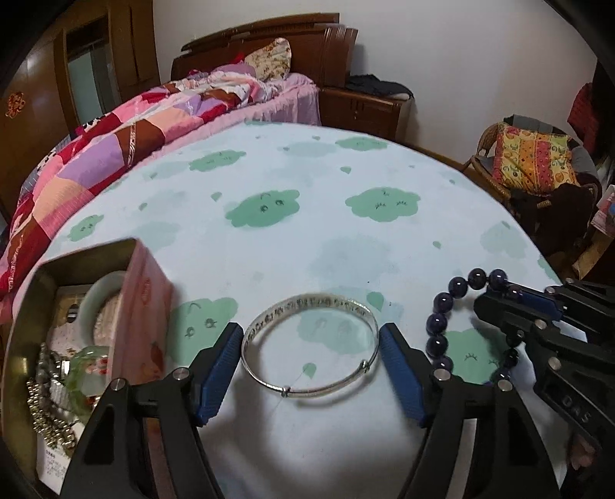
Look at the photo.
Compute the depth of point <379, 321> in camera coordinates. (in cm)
About 13.5 cm.
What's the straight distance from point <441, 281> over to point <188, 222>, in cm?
About 21.1 cm.
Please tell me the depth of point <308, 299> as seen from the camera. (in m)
About 0.140 m.
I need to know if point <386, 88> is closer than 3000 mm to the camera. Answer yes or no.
Yes.
